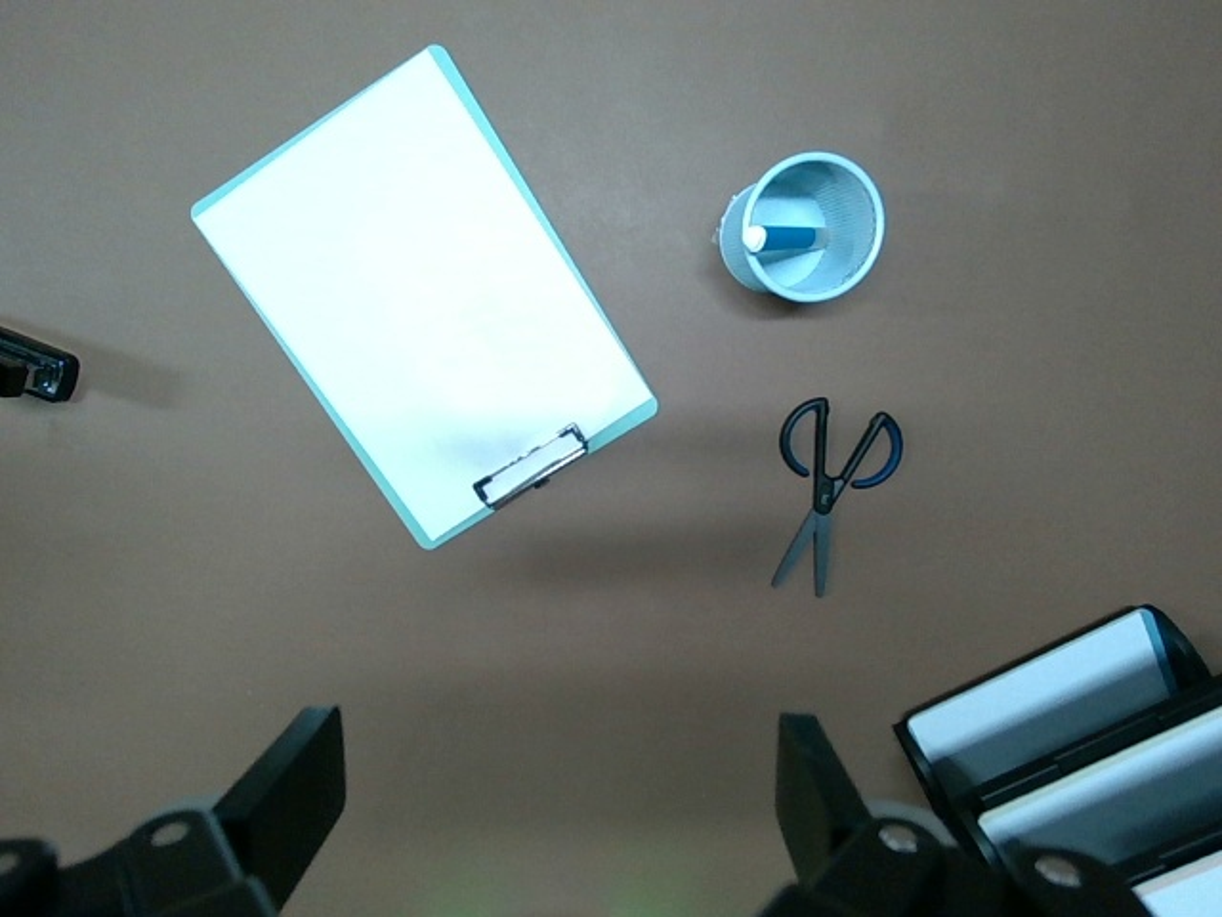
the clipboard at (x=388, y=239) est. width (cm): 22.2
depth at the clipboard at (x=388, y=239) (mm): 546
